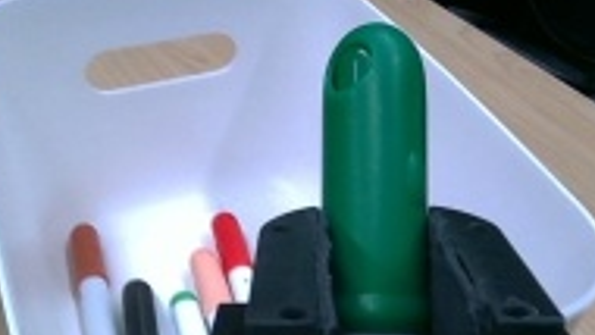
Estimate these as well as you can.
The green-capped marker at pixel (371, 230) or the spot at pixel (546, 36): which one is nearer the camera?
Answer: That's the green-capped marker at pixel (371, 230).
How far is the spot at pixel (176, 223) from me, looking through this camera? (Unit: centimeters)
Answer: Somewhere near 42 cm.
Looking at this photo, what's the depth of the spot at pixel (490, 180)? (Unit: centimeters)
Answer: Somewhere near 27 cm.
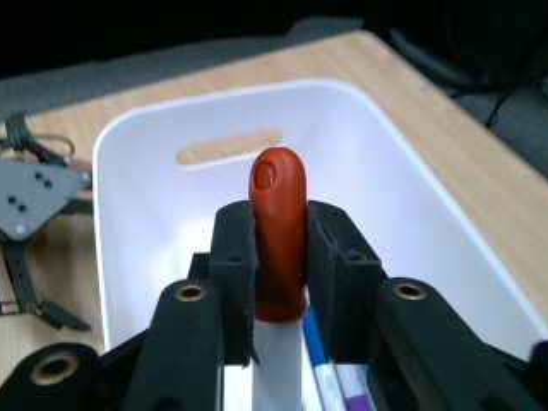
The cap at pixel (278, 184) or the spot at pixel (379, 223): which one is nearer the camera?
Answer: That's the cap at pixel (278, 184).
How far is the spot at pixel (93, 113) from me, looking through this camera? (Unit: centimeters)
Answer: Somewhere near 43 cm.
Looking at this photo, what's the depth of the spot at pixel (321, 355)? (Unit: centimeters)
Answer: Somewhere near 28 cm.
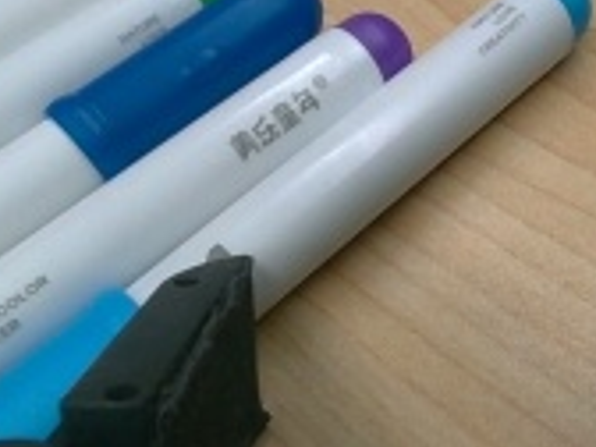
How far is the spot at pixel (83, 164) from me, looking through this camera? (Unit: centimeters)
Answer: Somewhere near 12 cm.
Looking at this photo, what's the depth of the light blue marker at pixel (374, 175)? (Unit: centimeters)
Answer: Somewhere near 11 cm.
